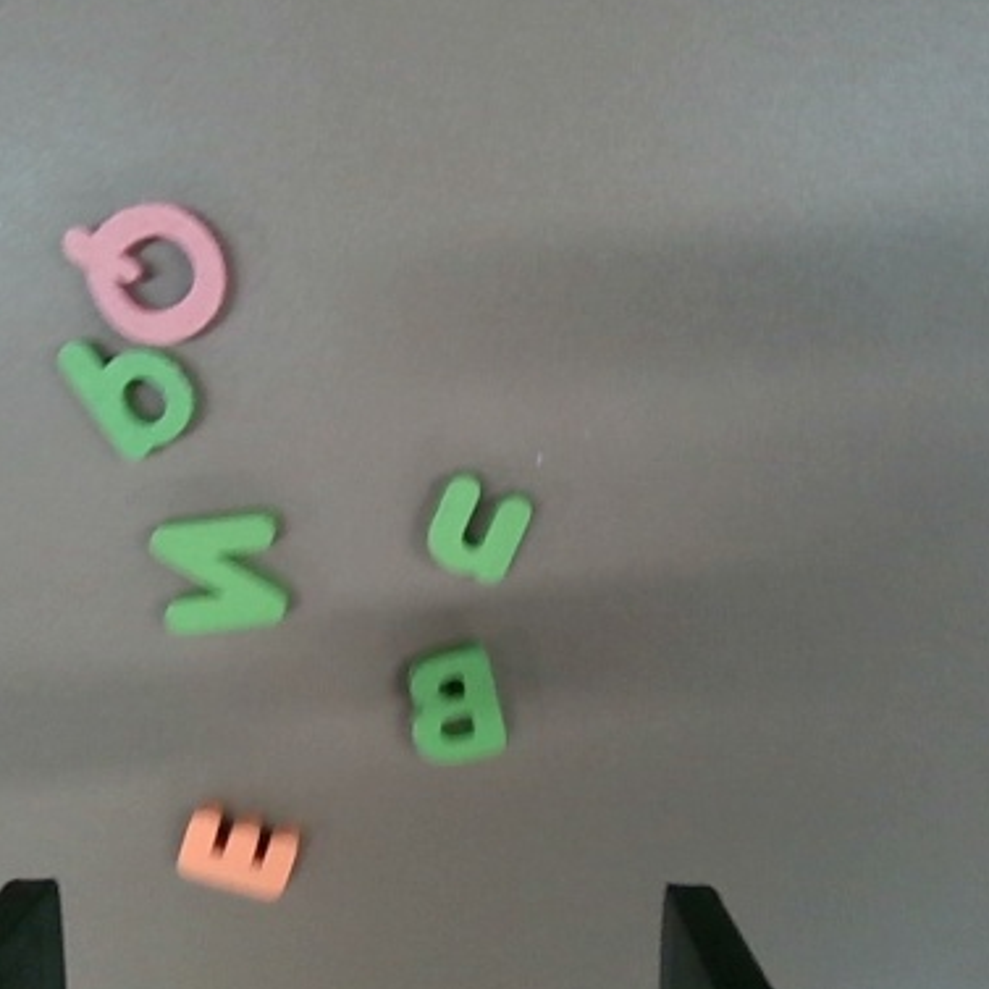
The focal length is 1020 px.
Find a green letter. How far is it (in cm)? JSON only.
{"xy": [198, 546], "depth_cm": 26.6}
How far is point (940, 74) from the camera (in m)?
0.25
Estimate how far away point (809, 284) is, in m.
0.26
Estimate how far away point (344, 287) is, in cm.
25.5
